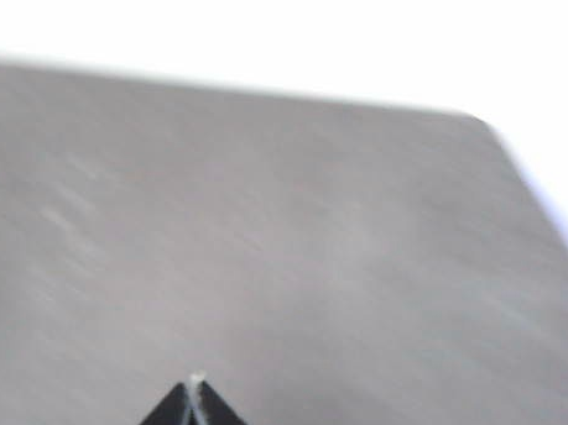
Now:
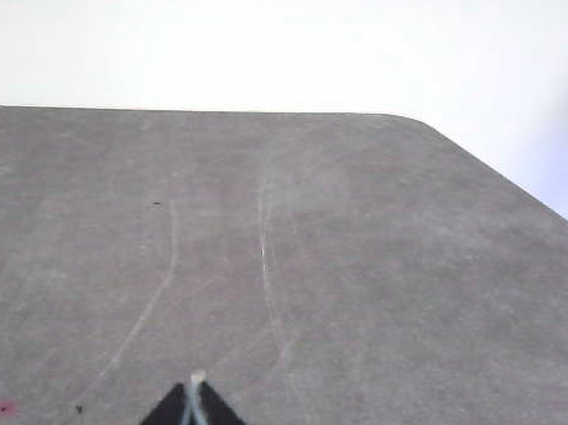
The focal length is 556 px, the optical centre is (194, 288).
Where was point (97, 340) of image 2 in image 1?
hidden
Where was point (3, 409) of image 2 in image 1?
out of view
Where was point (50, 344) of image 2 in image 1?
hidden
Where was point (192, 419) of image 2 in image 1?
on the gripper
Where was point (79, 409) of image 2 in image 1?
out of view
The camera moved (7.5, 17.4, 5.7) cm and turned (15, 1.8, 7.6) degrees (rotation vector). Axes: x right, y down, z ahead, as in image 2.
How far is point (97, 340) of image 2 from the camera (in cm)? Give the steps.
In image 1: hidden, so can't triangulate
Estimated depth ≈ 33.4 cm
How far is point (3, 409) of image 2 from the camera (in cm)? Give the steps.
In image 1: out of view, so can't triangulate
Estimated depth ≈ 28.4 cm
